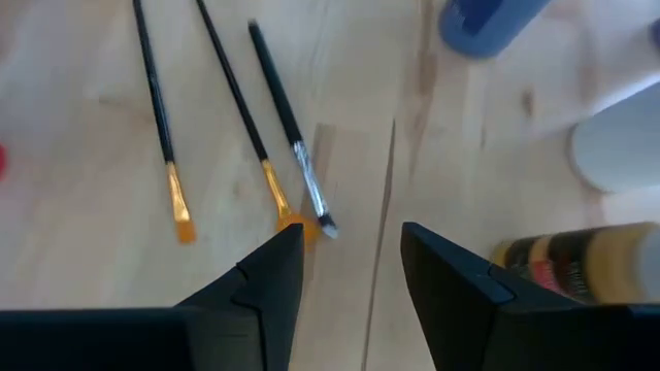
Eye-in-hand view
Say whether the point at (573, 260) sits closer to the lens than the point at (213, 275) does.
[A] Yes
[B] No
[A] Yes
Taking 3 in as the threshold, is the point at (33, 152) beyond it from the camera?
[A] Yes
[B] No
[A] Yes
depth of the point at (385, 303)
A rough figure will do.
7 in.
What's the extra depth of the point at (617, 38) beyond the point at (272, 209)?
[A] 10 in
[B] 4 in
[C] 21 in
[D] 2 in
[D] 2 in
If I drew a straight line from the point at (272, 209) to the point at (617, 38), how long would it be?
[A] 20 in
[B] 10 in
[B] 10 in
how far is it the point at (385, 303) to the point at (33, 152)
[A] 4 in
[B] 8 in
[B] 8 in
